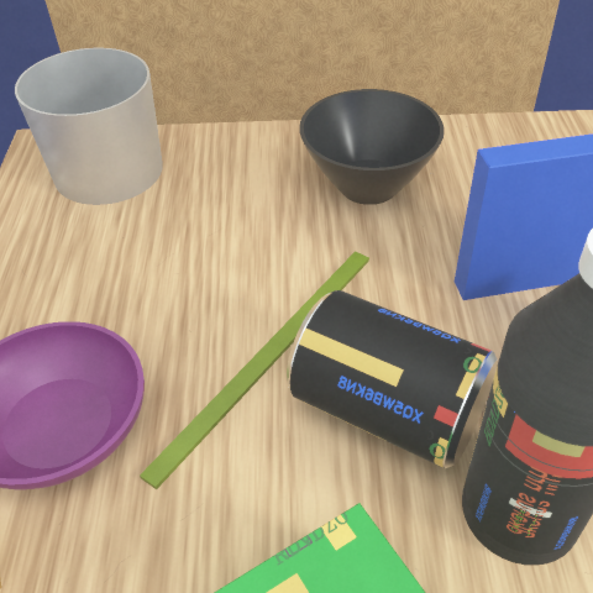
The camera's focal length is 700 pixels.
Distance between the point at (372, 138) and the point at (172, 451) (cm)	33.4 centimetres
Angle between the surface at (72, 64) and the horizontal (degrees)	87 deg
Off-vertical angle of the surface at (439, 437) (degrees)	20 deg
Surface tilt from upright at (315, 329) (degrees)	66 deg
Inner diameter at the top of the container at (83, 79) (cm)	10.3 centimetres
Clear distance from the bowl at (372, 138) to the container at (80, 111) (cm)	12.5 centimetres
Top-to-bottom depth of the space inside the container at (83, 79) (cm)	8.8 centimetres
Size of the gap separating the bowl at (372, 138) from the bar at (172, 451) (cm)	5.1 centimetres
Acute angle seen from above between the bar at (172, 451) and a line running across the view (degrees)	54 deg
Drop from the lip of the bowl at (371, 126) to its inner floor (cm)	5.2 centimetres
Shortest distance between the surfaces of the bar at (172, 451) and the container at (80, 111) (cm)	19.6 centimetres
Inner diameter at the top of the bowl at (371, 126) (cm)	11.1 centimetres
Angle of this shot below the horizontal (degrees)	47 deg
